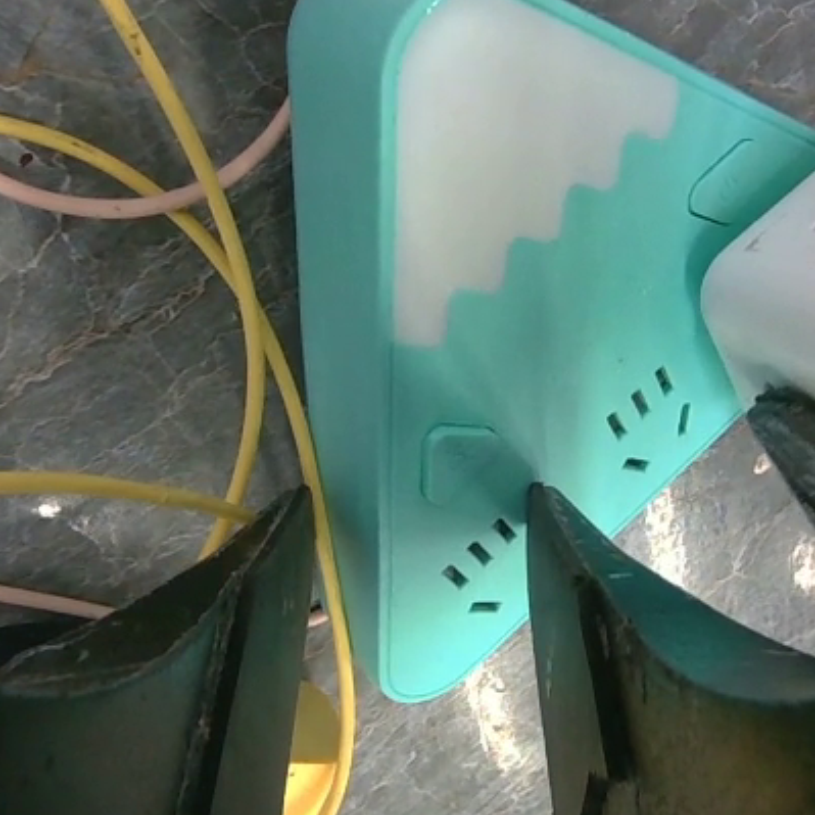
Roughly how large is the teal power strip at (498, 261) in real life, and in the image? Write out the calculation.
Real size ≈ 11.9 cm
Endpoints: (358, 652), (588, 14)
Size in pixels = √((588 - 358)² + (652 - 14)²) = 678 px
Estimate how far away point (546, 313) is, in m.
0.13
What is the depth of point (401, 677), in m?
0.16
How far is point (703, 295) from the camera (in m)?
0.15
